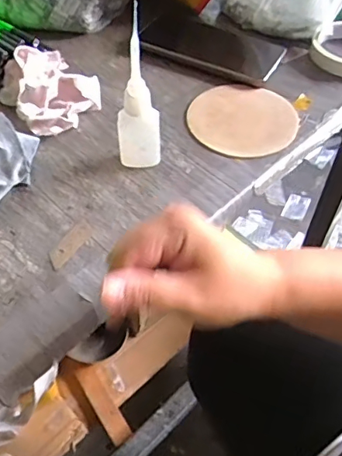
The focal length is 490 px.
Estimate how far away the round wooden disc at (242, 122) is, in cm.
49.1
